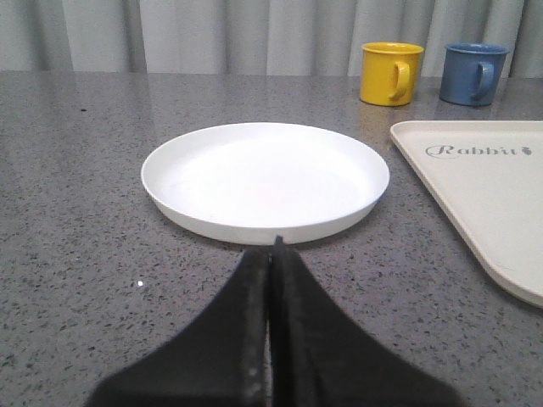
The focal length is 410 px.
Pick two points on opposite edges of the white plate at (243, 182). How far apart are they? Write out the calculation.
Real size ≈ 16.9 cm
Edge pixels: (143, 183), (387, 183)
Size in the image = 387 − 143 = 244 px
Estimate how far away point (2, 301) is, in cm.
21.1
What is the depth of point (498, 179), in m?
0.339
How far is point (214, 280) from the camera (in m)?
0.227
